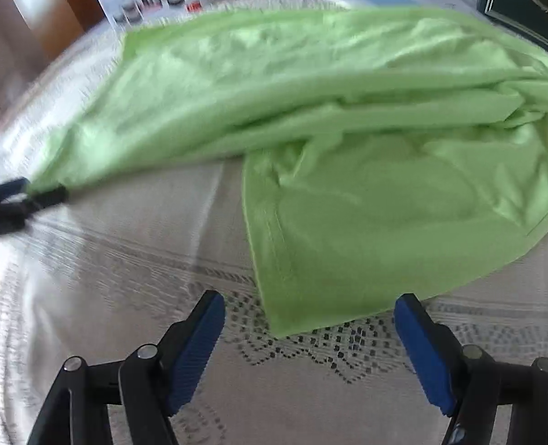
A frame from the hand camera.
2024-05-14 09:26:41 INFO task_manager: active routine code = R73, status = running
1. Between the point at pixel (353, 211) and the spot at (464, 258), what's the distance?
around 69 millimeters
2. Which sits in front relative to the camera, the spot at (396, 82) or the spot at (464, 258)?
the spot at (464, 258)
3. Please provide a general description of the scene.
A light green cloth lies folded and creased on a surface covered with a pale, dotted material. Black gripper parts are visible along the lower edge of the photo, and another dark part appears at the left edge.
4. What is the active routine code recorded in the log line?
R73
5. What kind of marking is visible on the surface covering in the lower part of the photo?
Small dark dots forming patterns
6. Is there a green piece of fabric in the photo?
Yes, a green piece of fabric is visible.
